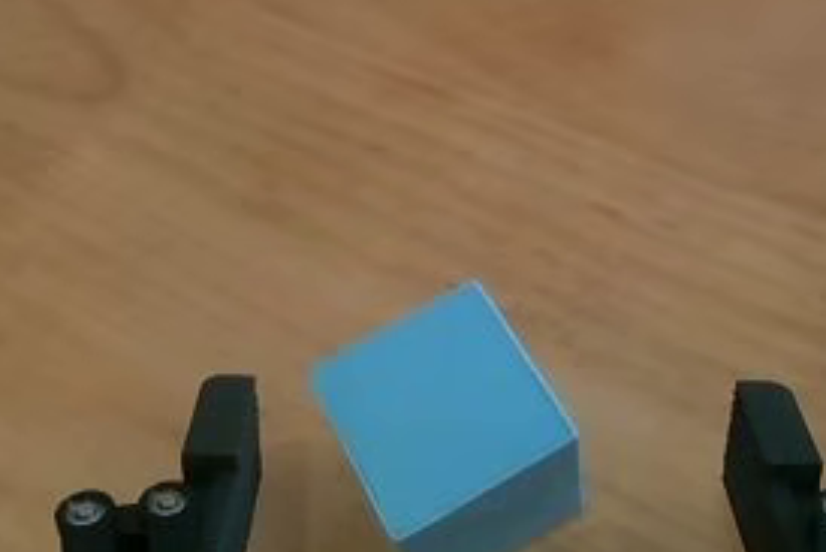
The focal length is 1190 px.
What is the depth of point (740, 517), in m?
0.168
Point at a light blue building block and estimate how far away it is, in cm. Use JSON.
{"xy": [456, 435], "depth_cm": 16.9}
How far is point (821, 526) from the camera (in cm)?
14.4
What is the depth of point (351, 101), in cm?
24.9
